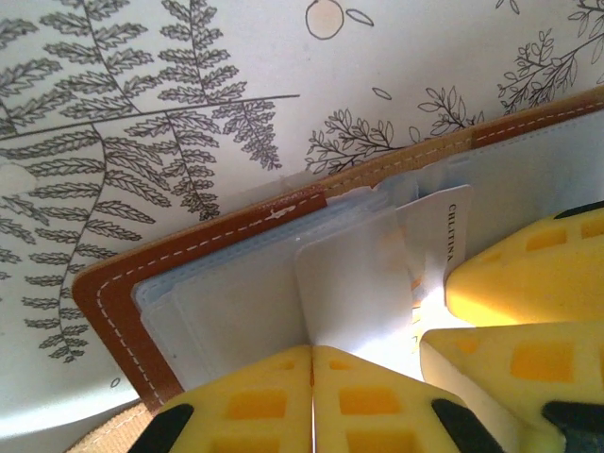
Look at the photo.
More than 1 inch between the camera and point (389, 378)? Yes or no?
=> yes
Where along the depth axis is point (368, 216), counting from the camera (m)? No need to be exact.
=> Approximately 0.09 metres.
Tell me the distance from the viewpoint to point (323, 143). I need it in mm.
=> 86 millimetres or so.
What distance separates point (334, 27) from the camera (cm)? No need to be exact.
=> Somewhere near 8 centimetres.
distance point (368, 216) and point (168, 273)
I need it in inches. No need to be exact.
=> Straight line: 2 inches.
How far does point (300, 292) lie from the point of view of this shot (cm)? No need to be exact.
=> Approximately 9 centimetres.
